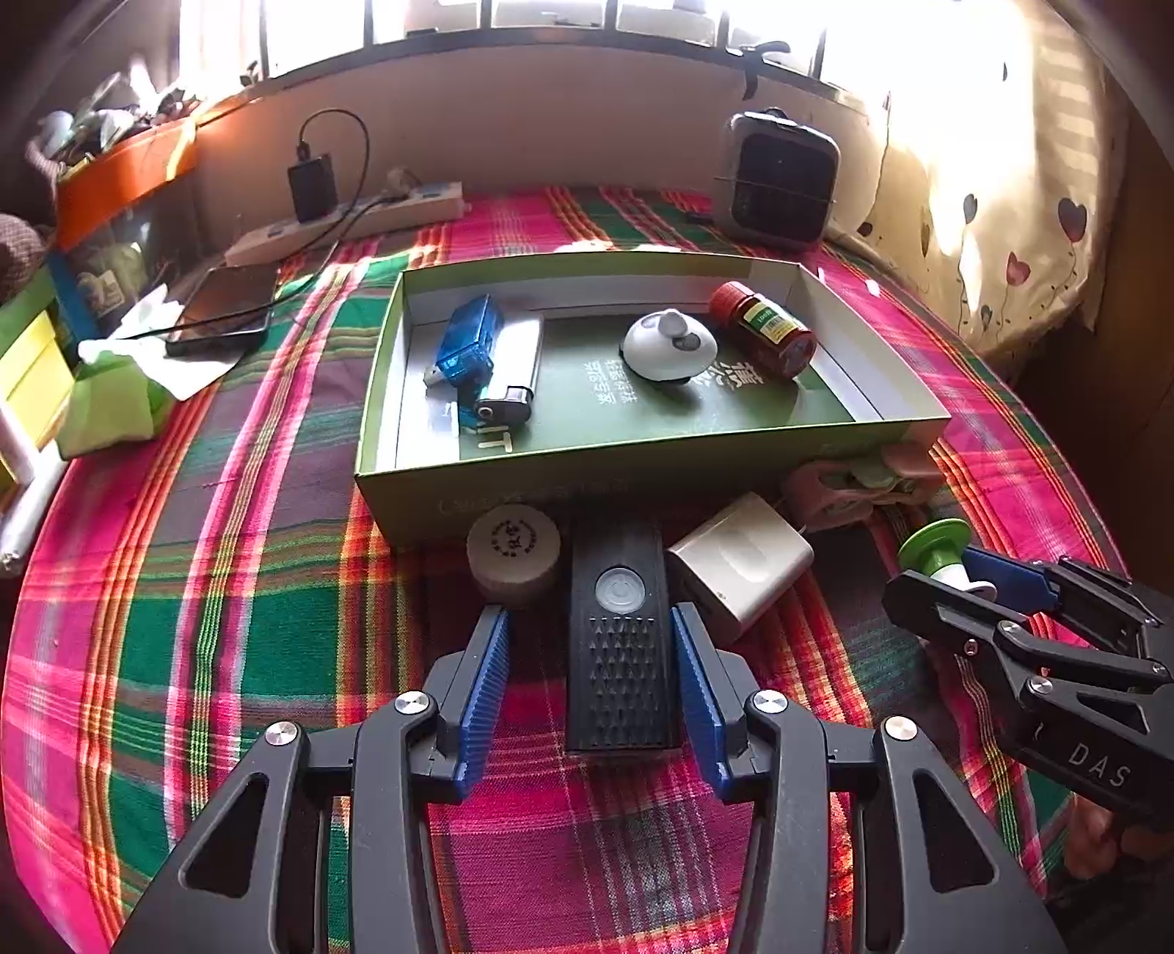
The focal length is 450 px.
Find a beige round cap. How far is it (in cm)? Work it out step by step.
Location: (512, 546)
Edges: (471, 575), (559, 531)
Size in pixels = √((559 − 471)² + (575 − 531)²) = 98 px
True size ≈ 2.8 cm
Distance from the camera = focal length × true size ÷ size in pixels = 450 × 2.8 ÷ 98 = 12.9 cm
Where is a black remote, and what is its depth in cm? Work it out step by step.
Location: (621, 646)
Edges: (568, 634), (671, 634)
Size in pixels = 671 − 568 = 103 px
True size ≈ 2.6 cm
Distance from the camera = focal length × true size ÷ size in pixels = 450 × 2.6 ÷ 103 = 11.4 cm
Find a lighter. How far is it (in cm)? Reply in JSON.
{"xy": [509, 367], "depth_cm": 18.7}
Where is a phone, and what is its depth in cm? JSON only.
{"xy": [221, 307], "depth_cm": 22.0}
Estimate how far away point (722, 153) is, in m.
0.313
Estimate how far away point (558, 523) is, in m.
0.138
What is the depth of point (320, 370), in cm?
20.0
